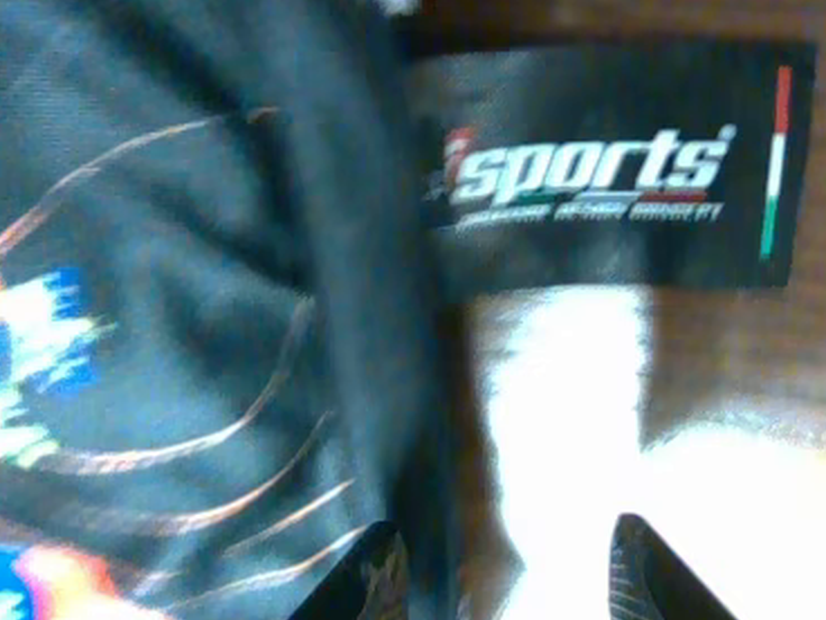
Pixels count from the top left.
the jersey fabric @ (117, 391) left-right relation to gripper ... Left.
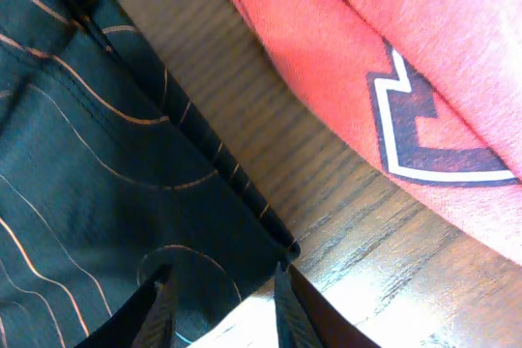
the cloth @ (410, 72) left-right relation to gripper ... Right.
